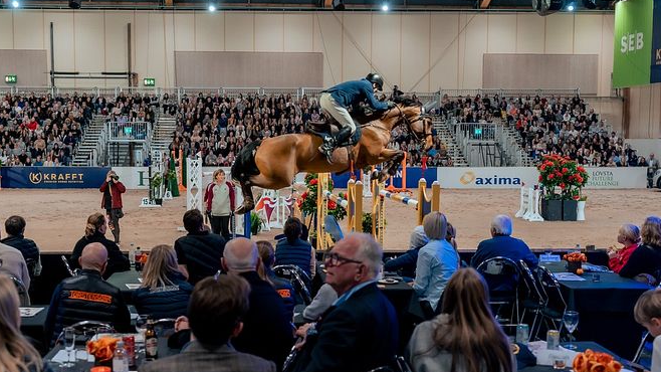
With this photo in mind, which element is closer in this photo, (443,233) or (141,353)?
(141,353)

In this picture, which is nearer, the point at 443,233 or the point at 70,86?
the point at 443,233

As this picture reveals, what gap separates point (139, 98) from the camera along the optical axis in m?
31.9

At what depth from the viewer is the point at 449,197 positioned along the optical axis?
80.3 feet

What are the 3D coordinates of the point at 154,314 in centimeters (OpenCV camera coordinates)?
(-109, 79, 527)

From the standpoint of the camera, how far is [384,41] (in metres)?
34.6

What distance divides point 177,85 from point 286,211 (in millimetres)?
16823

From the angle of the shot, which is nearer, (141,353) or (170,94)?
(141,353)

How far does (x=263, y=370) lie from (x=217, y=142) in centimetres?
2624

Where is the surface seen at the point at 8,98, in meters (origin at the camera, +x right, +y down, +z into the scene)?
(-12.02, -3.28, 31.87)

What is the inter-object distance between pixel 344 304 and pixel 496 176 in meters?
25.7

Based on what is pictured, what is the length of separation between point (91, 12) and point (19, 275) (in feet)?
95.3

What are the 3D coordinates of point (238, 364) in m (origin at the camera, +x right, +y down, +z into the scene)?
(-0.29, 0.56, 2.69)

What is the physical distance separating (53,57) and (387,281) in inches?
1160

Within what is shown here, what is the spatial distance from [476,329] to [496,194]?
2301 cm

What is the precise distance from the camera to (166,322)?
495 centimetres

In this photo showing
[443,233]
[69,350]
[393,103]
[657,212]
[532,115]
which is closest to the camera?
[69,350]

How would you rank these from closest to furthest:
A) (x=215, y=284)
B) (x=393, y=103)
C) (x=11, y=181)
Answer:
(x=215, y=284) < (x=393, y=103) < (x=11, y=181)

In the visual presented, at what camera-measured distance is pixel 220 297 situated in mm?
2753

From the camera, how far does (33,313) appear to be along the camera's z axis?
5.84 metres

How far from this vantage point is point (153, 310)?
529 centimetres

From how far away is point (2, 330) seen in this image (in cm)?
257

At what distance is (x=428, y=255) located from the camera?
671cm
